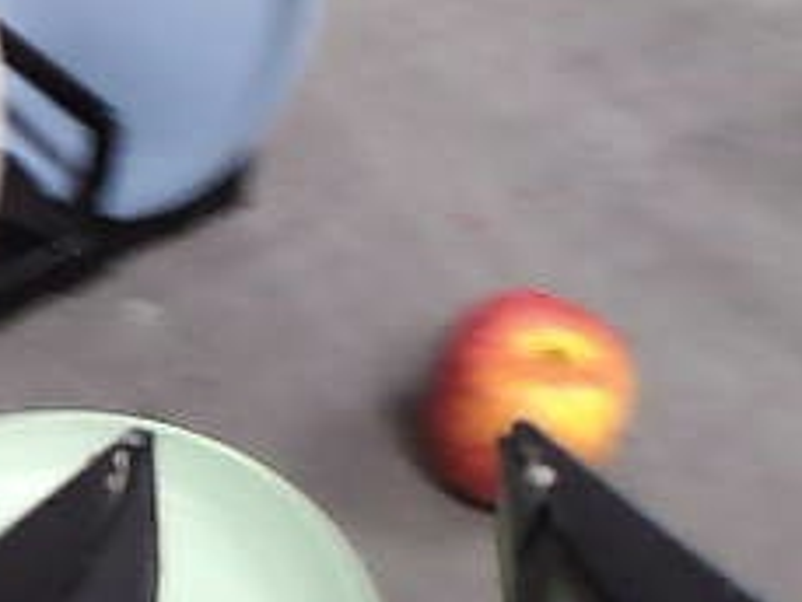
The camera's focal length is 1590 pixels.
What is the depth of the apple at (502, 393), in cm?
56.0
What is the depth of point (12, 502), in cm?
55.3
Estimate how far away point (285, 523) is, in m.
0.547
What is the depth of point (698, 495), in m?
0.611
